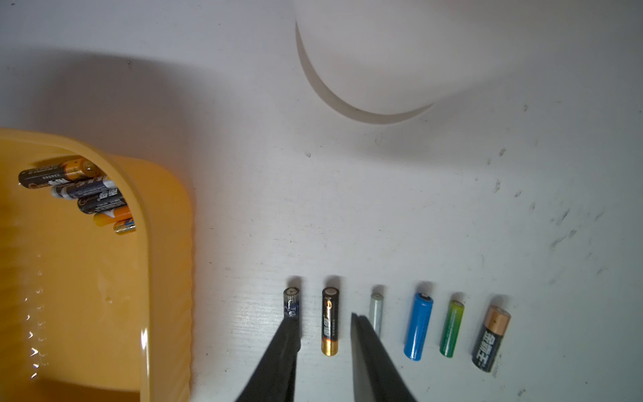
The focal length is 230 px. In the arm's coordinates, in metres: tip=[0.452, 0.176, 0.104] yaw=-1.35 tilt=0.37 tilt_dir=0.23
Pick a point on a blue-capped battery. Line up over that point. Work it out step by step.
Blue-capped battery: at (423, 305)
Going straight down, the gripper lands at: (323, 254)
Gap right in the picture ≈ 0.078 m
Gap up in the picture ≈ -0.035 m
Picture right, in the arm's axes = (cos(yaw), sin(yaw)) = (cos(-1.35), sin(-1.35)) = (0.219, -0.976)
Picture up, in the arm's axes = (-sin(yaw), cos(yaw)) = (0.976, 0.219)
Move = gap right × picture right + gap up × picture up = 0.078 × (0.219, -0.976) + (-0.035) × (0.976, 0.219) = (-0.017, -0.084) m
Goal = tip + move = (0.452, 0.176) + (-0.017, -0.084) = (0.435, 0.092) m
Distance to move = √((-0.017)² + (-0.084)²) = 0.086 m
Lined up already (within 0.02 m)? 0.086 ≥ 0.02, so no
